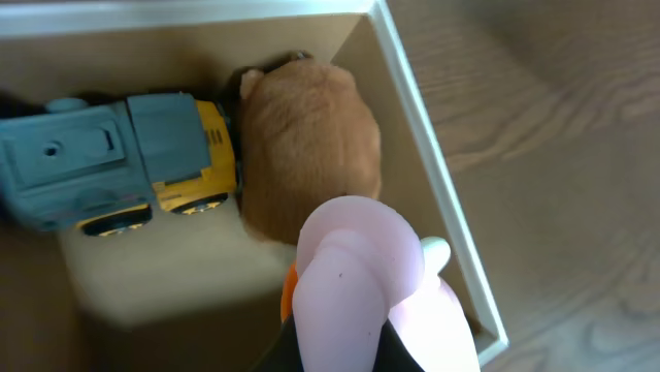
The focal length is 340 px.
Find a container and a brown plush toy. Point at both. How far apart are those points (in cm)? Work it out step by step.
Container: pixel (108, 47), depth: about 14.2 cm
Brown plush toy: pixel (310, 133), depth: about 15.8 cm
Offset in the image plane: about 9.3 cm
Depth offset = 15.8 - 14.2 = 1.6 cm
Total distance = sqrt(offset in the image plane^2 + depth offset^2) = sqrt(9.3^2 + 1.6^2) = 9.4 cm
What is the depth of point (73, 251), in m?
0.18
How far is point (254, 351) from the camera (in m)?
0.21
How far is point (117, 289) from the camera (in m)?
0.19
